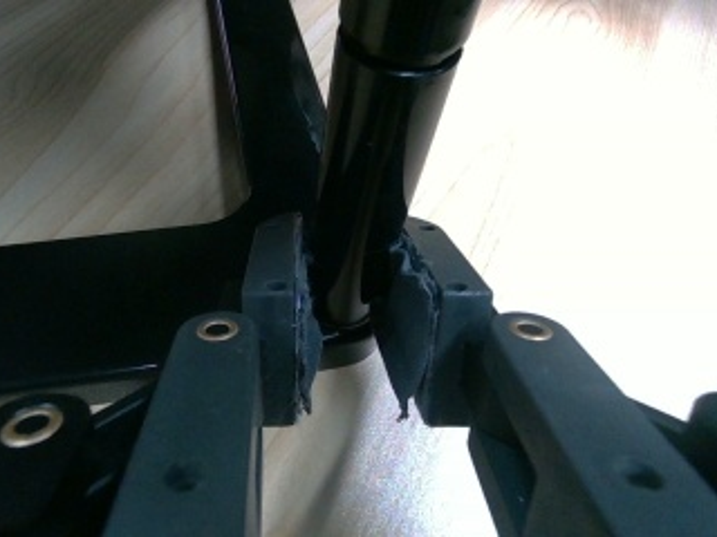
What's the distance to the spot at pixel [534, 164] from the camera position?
about 16.7 centimetres
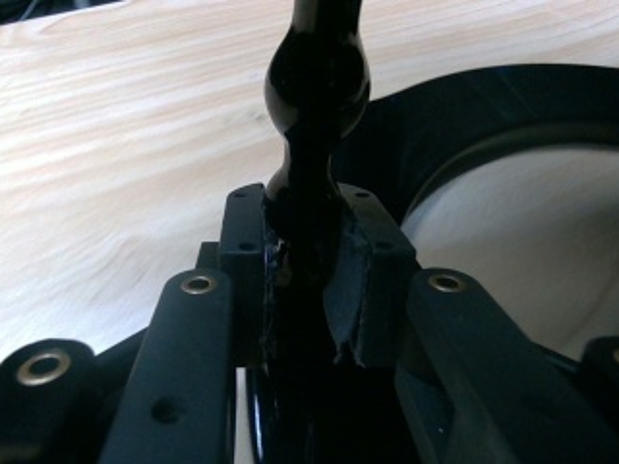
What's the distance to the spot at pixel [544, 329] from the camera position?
about 13.6 centimetres
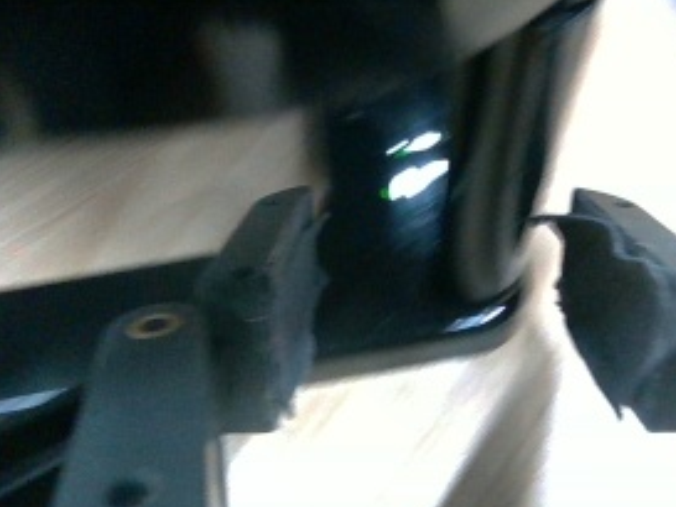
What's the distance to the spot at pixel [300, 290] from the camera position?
about 9.3 centimetres
